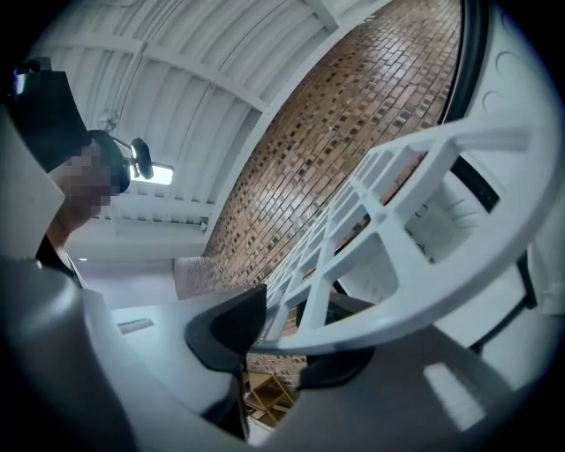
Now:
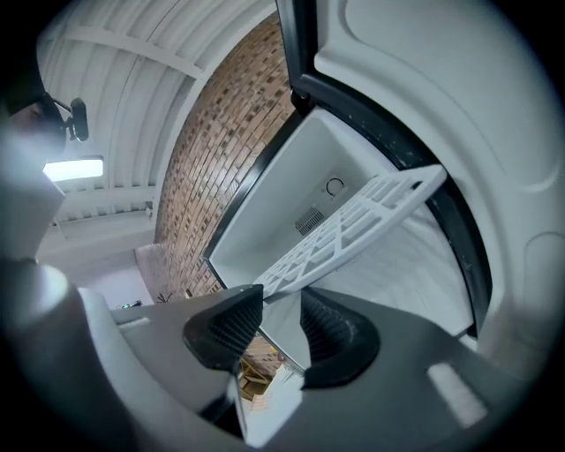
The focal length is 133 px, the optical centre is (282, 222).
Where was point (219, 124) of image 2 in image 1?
[295, 154]
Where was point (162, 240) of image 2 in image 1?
[214, 254]
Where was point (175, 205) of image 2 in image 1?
[238, 223]
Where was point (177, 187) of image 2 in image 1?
[244, 207]
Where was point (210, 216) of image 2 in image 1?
[281, 236]
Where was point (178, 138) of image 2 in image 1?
[247, 163]
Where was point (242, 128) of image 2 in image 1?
[320, 159]
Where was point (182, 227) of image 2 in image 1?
[243, 244]
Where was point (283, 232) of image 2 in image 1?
[376, 249]
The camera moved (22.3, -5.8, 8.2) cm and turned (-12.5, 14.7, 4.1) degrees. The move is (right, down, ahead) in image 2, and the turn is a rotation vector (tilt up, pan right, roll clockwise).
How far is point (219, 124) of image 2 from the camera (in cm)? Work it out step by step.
Same point in image 1: (295, 154)
Lens distortion: too large to triangulate
Depth by eye ≈ 66.7 cm
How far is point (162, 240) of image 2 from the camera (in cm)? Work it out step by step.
Same point in image 1: (214, 254)
Lens distortion: too large to triangulate
Depth by eye ≈ 134.7 cm
